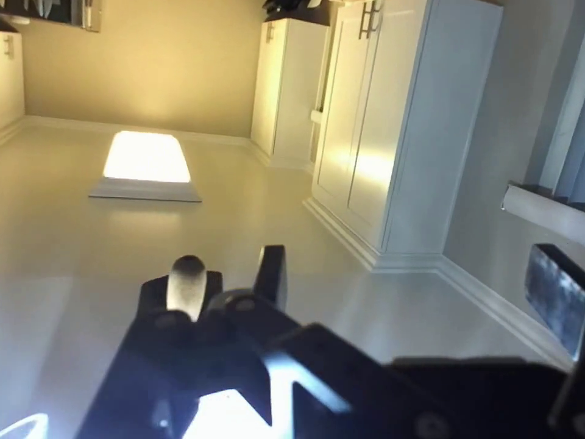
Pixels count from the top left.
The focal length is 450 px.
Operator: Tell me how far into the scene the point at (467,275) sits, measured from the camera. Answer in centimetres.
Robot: 175.6 cm
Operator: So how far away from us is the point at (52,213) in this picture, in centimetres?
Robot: 195.6 cm
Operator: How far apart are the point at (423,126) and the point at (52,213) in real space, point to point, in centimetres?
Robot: 156.9 cm
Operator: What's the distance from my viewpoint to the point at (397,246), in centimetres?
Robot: 184.9 cm
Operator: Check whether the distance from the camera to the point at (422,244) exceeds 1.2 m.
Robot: yes
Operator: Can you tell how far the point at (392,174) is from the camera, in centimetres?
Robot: 175.1 cm
